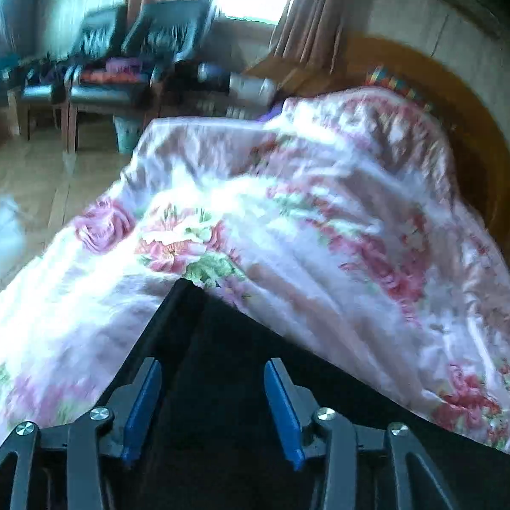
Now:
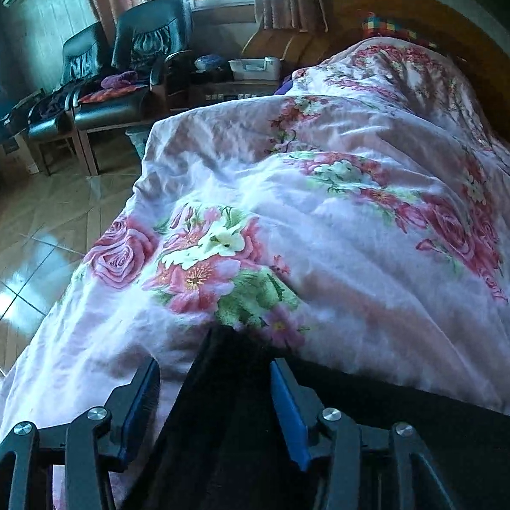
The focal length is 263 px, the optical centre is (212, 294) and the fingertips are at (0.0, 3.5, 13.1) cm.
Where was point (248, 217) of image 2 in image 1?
[217, 219]
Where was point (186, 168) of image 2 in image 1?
[170, 170]
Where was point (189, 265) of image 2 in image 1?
[168, 243]
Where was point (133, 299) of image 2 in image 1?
[117, 260]
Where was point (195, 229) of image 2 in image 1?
[172, 220]
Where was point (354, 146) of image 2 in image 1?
[313, 184]
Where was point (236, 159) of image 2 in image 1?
[214, 172]
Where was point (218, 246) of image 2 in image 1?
[190, 234]
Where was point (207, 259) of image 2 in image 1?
[182, 241]
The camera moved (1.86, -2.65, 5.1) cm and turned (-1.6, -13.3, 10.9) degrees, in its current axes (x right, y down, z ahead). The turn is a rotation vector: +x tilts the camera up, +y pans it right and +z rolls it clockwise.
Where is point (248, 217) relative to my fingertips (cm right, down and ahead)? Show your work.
Same point in image 1: (217, 219)
Lens distortion: too large to triangulate
Estimated depth ≈ 17.1 cm
Right of the camera ≈ 2.4 cm
Down from the camera ≈ -5.2 cm
Offset = (right, down, depth) − fingertips = (2.4, -5.2, 17.1) − (0.0, 3.5, 13.1) = (2.4, -8.7, 4.0) cm
If I closed now, would that point be between the fingertips? no
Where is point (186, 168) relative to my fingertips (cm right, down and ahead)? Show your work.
Same point in image 1: (170, 170)
Lens distortion: too large to triangulate
Estimated depth ≈ 30.3 cm
Right of the camera ≈ -3.3 cm
Down from the camera ≈ -15.9 cm
Offset = (right, down, depth) − fingertips = (-3.3, -15.9, 30.3) − (0.0, 3.5, 13.1) = (-3.3, -19.4, 17.2) cm
If I closed now, would that point be between the fingertips? no
